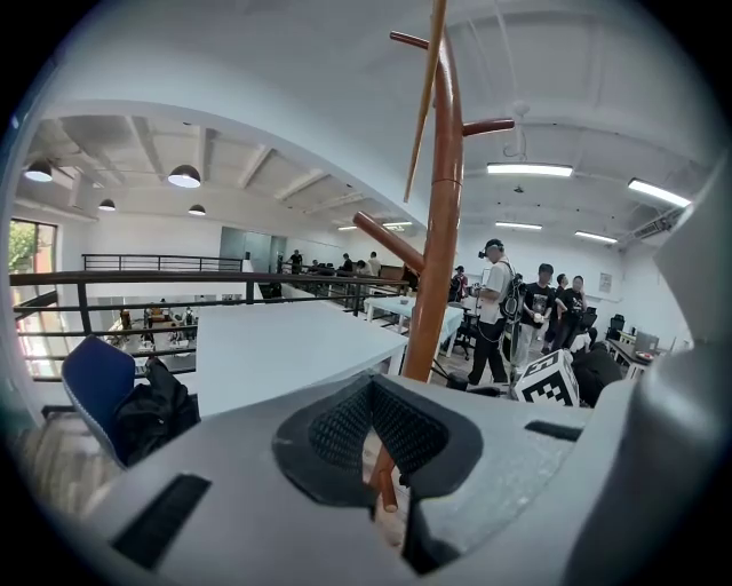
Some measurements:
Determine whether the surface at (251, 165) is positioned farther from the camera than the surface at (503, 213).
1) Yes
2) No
2
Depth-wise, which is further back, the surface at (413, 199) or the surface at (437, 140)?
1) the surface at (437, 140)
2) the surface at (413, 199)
2
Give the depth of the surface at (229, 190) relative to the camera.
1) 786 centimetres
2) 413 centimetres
2
